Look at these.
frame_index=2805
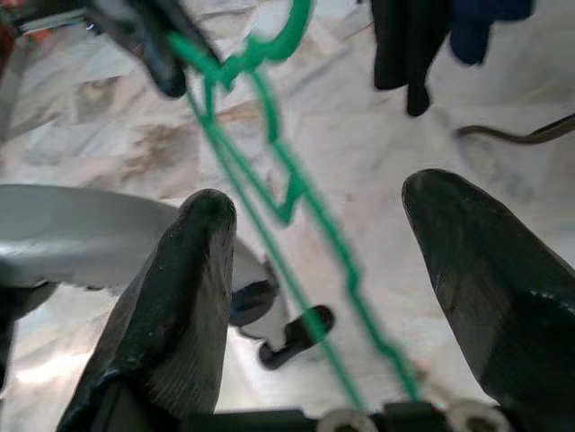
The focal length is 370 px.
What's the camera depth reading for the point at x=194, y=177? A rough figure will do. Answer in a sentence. The depth is 1066mm.
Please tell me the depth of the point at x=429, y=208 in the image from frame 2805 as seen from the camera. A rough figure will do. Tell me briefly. Estimated at 87mm.
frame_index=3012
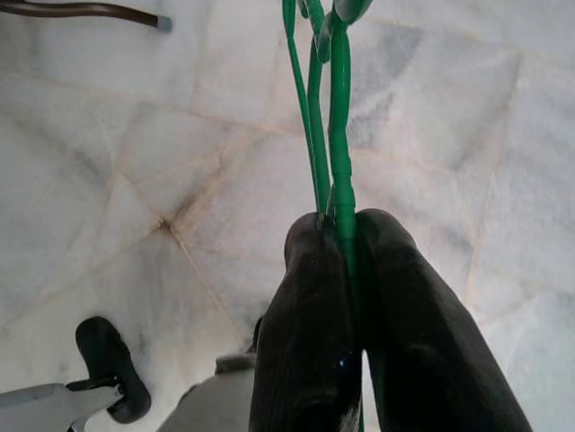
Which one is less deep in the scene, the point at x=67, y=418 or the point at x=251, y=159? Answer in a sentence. It's the point at x=67, y=418.
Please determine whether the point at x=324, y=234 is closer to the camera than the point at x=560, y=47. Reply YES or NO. YES.
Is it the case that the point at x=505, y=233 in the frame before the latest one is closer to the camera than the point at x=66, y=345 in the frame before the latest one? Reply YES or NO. YES.
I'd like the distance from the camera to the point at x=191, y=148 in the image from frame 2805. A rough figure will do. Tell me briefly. Close to 1135mm.
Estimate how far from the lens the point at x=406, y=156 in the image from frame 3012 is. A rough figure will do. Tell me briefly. About 645mm.
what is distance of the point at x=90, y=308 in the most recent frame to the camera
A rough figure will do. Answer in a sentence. It's roughly 655mm from the lens.
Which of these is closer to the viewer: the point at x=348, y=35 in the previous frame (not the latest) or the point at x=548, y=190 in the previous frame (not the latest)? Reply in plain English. The point at x=548, y=190 in the previous frame (not the latest), it seems.
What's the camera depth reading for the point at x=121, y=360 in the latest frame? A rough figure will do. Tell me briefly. 626mm.
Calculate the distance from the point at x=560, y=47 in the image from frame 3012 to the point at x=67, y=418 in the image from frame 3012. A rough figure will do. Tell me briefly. Looks like 972mm.
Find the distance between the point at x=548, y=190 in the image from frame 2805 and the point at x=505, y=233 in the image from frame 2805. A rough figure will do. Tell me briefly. Straight line: 930mm.
